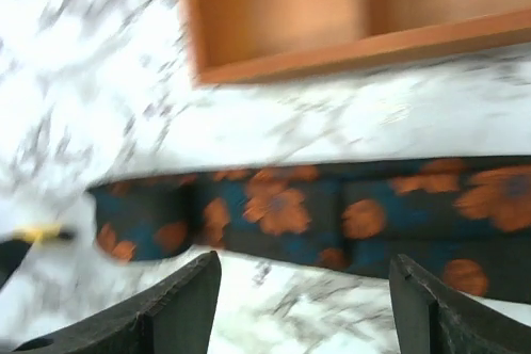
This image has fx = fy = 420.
The tray at (274, 15) has a depth from the camera of 22.5 cm.
The lateral shift required before the jaws line up with the tray at (274, 15) is 1.7 cm left.
